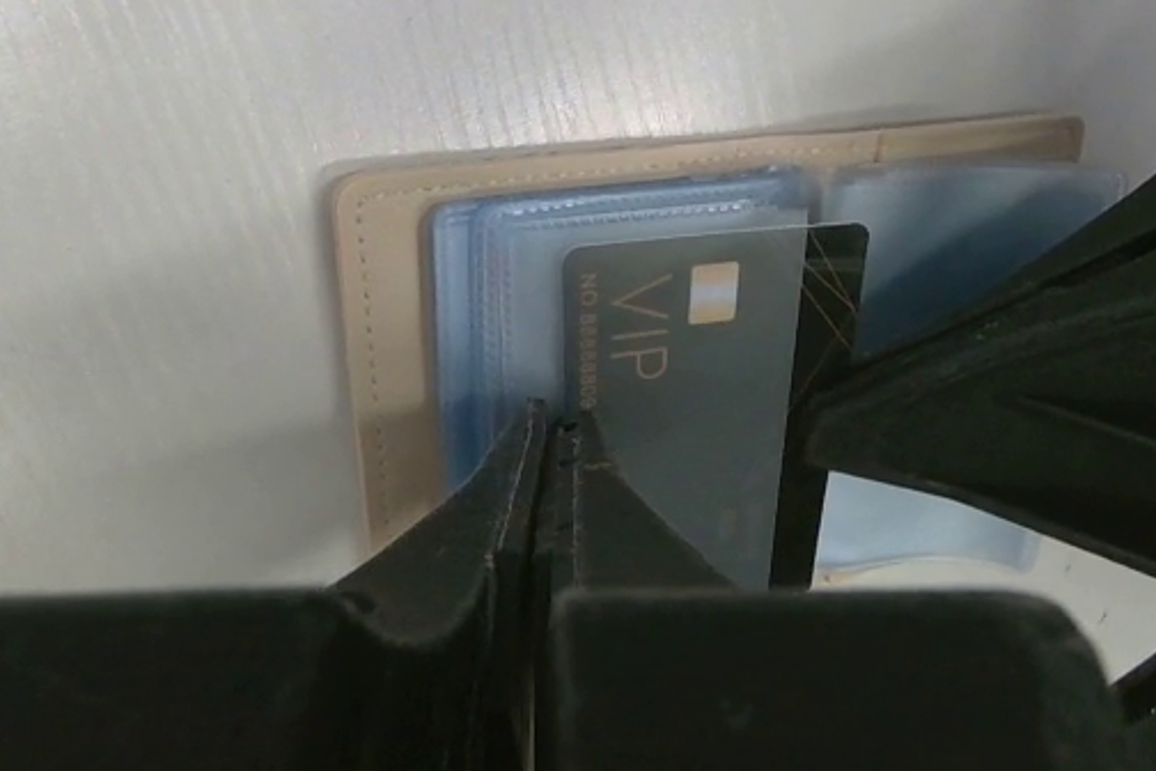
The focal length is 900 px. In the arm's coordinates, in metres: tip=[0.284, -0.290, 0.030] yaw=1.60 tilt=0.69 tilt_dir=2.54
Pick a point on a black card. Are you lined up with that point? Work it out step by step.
Black card: at (682, 322)
Spot straight below the gripper: (531, 399)
Gap right in the image: about 0.023 m
Gap up in the image: about 0.015 m
Image right, in the arm's axes = (cos(yaw), sin(yaw)) = (cos(1.60), sin(1.60)) = (-0.029, 1.000)
Image up, in the arm's axes = (-sin(yaw), cos(yaw)) = (-1.000, -0.029)
Move = gap right * image right + gap up * image up = 0.023 * (-0.029, 1.000) + 0.015 * (-1.000, -0.029) = (-0.016, 0.023) m
New position = tip + move = (0.284, -0.290) + (-0.016, 0.023) = (0.268, -0.267) m
Distance to move = sqrt((-0.016)^2 + 0.023^2) = 0.028 m
Lined up (within 0.02 m)? 0.028 >= 0.02, so no
